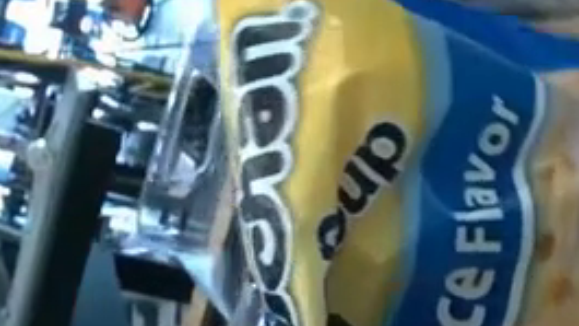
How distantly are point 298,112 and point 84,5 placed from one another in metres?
4.377

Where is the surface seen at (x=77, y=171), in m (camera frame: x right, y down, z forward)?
(-0.246, 0.011, 0.809)

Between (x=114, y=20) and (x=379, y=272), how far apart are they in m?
4.349

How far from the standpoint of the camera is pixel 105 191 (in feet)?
2.773

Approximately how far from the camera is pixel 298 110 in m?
0.106

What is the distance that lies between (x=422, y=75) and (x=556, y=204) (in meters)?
0.033

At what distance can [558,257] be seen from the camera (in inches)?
4.84

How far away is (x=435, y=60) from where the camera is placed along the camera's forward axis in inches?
4.50

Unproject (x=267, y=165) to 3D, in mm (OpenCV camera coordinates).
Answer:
(-3, 0, 106)

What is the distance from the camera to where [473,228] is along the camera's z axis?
116 mm

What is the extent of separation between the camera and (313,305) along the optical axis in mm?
97

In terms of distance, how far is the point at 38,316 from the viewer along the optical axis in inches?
32.43

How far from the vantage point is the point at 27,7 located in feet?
13.654

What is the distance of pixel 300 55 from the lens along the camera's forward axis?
11.0 centimetres

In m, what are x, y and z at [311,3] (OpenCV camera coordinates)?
(0.003, -0.025, 0.113)

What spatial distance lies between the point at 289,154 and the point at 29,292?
0.789 meters

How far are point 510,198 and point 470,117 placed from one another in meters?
0.015

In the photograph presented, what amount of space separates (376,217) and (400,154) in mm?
11
